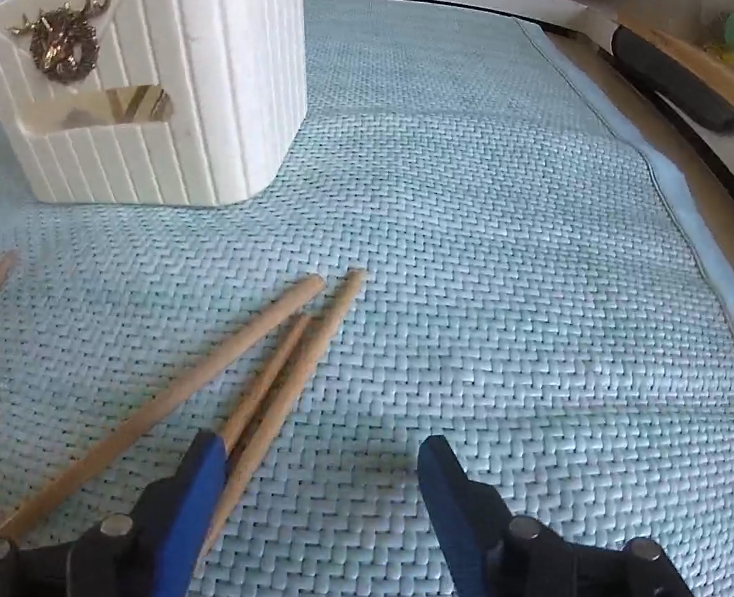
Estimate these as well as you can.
Query: For this image, determine the depth of the spot at (121,306).
Options: 15.7 cm | 24.5 cm
Result: 15.7 cm
Query: For the spot at (421,8) and the spot at (86,51), which is farther from the camera?
Options: the spot at (86,51) | the spot at (421,8)
Result: the spot at (421,8)
Query: How do the spot at (162,562) and the spot at (139,165) compare, which is closer to the camera?
Options: the spot at (139,165) | the spot at (162,562)
Result: the spot at (162,562)
Query: The spot at (121,306) to the spot at (139,165), how far?
Options: 4.1 cm | 7.1 cm
Result: 7.1 cm
Query: what depth is the spot at (286,105) at
Options: 62.1 cm | 21.0 cm | 106.8 cm | 36.1 cm
Result: 21.0 cm
Query: Give the 3D distance separating the spot at (286,105) and the spot at (162,562).
Options: 10.3 cm | 5.0 cm | 21.1 cm
Result: 21.1 cm
